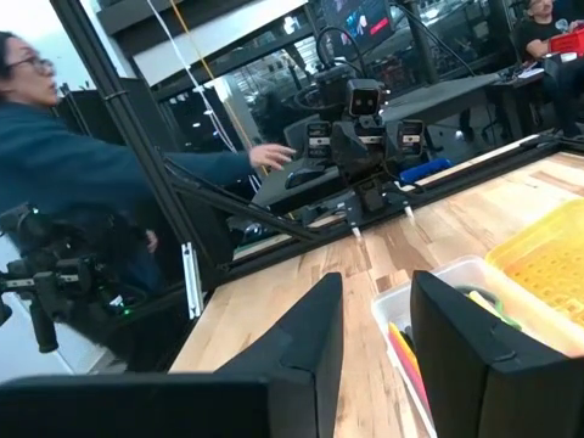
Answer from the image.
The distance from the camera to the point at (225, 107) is 3.90 m.
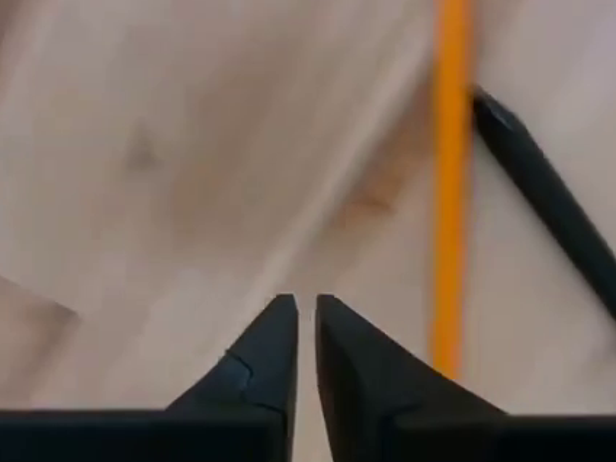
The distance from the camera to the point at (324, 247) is 0.13 m.
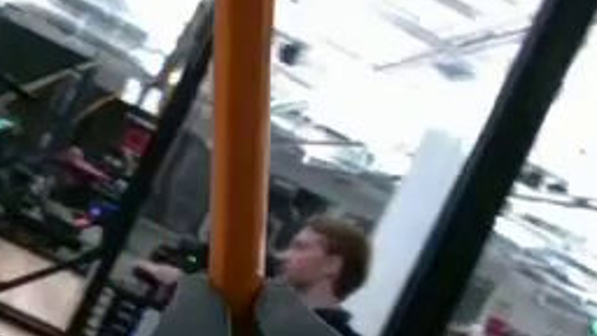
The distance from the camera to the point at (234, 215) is 0.10 m.
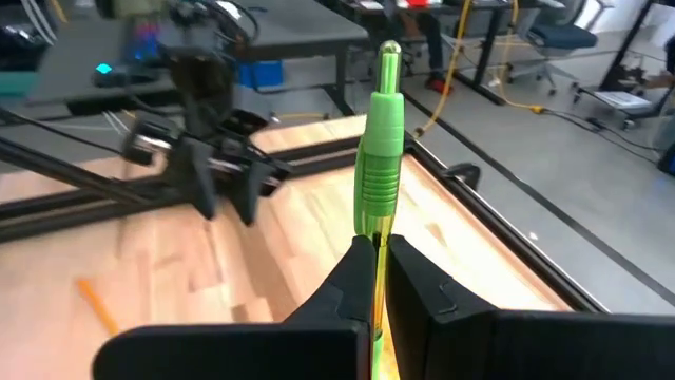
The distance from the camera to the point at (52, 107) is 0.72 m.
